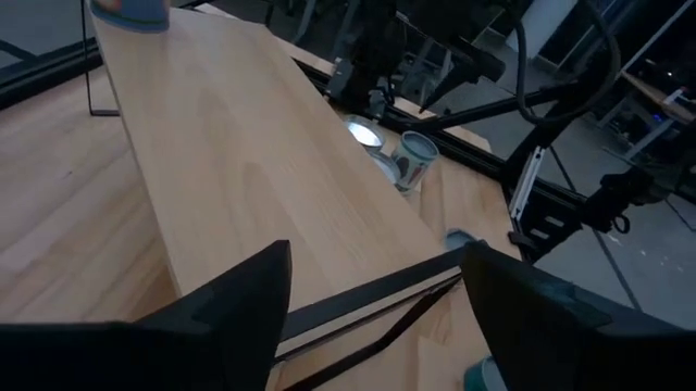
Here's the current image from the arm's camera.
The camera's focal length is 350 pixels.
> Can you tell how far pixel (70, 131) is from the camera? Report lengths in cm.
39.9 centimeters
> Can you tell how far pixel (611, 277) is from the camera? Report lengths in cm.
247.7 centimeters
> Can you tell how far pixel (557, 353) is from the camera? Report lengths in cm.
6.6 centimeters
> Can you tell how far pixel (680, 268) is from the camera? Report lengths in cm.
301.1 centimeters
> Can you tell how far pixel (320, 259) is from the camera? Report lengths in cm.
22.2 centimeters
